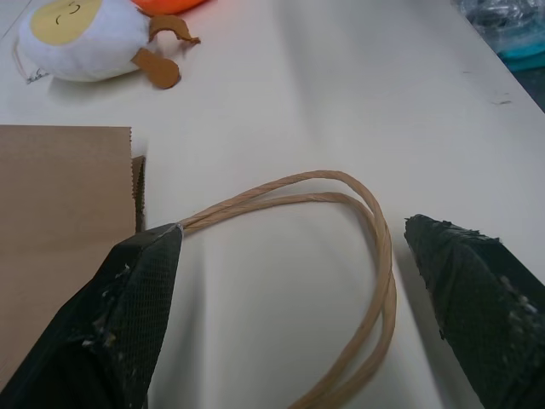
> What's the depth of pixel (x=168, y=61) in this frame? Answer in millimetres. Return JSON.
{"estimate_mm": 211}
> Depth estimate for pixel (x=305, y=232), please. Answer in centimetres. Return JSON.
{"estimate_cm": 12.7}
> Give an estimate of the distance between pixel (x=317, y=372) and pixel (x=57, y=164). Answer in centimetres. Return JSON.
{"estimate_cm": 12.5}
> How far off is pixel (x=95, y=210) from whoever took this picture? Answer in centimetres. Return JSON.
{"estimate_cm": 13.1}
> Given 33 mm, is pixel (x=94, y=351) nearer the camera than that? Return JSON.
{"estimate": false}
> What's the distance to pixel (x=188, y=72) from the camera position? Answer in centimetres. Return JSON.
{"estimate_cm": 21.6}
